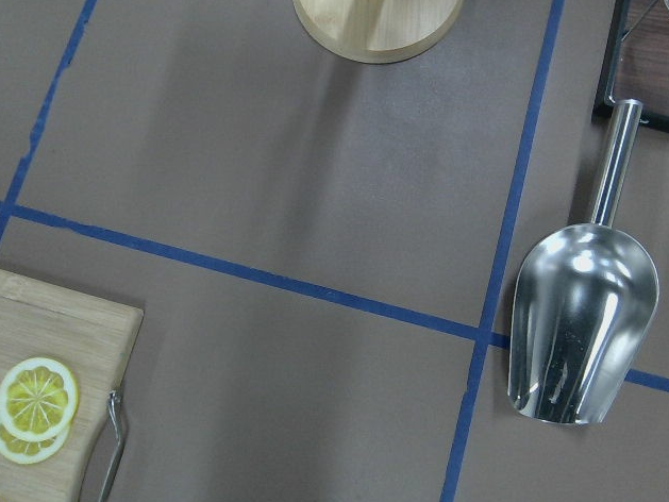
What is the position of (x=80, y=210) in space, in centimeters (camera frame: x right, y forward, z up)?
(-20.8, 40.4, 3.4)

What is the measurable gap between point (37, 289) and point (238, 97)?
221 millimetres

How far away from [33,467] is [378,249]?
0.300m

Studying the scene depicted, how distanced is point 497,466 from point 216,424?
8.33 inches

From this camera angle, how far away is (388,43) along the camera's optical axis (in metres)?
0.411

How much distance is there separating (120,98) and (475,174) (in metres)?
0.306

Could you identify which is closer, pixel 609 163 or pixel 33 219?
pixel 609 163

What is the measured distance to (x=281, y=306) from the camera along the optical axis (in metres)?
0.387

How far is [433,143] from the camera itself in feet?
1.329

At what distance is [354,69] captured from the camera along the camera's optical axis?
1.371 feet

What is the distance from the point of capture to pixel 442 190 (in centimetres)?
39.8

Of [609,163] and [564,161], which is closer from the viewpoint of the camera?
[609,163]

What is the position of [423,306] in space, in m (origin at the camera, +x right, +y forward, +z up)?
(0.070, 0.383, -0.044)

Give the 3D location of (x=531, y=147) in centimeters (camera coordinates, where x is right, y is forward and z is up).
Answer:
(16.1, 40.2, 8.5)

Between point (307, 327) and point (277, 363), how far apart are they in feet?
0.119

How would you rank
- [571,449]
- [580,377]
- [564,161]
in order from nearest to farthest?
[580,377]
[571,449]
[564,161]

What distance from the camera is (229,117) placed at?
41.4 centimetres

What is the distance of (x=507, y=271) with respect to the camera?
38.7 centimetres

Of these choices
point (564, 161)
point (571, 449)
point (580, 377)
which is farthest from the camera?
point (564, 161)

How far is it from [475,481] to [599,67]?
34.9 cm

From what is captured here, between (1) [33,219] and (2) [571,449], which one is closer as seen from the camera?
(2) [571,449]

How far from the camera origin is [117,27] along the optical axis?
43.1 centimetres

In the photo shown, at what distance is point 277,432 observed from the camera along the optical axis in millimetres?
371
